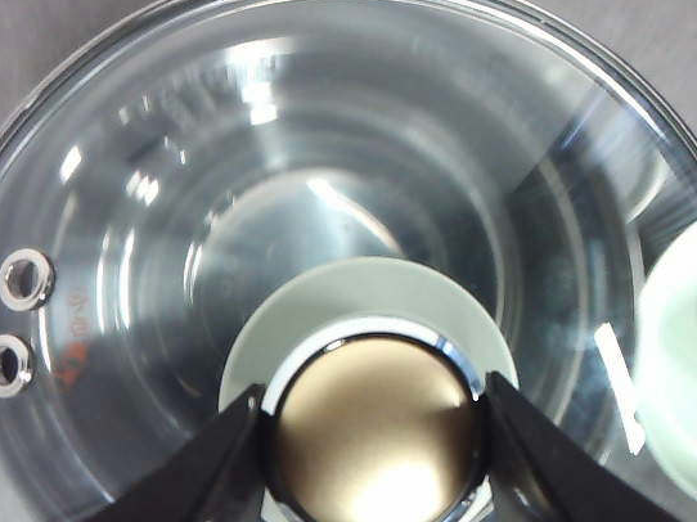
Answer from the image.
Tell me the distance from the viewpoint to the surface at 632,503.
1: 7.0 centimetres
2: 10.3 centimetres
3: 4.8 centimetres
1
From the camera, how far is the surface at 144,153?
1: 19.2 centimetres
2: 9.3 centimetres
1
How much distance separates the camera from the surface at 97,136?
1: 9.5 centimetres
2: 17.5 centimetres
2
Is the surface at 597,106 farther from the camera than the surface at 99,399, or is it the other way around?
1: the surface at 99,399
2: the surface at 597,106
1
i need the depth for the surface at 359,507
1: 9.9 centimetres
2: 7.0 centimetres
1
